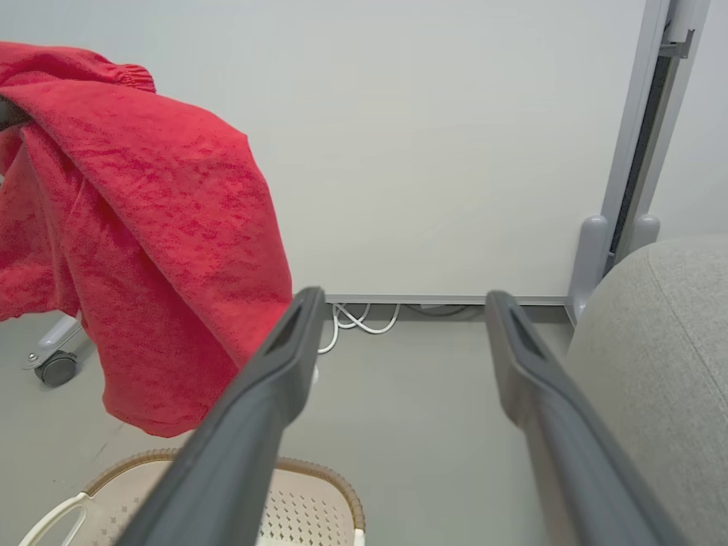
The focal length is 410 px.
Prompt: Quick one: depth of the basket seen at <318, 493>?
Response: 0.422 m or so.

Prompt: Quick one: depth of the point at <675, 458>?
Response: 0.225 m or so.

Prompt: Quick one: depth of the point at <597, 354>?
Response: 0.359 m or so.

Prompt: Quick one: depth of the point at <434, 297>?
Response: 0.759 m or so.

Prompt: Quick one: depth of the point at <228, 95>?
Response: 0.621 m or so.

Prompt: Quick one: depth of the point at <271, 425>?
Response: 0.078 m or so.

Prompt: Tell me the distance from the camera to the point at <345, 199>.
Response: 0.680 m.

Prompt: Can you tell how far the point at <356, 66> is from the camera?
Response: Close to 0.565 m.

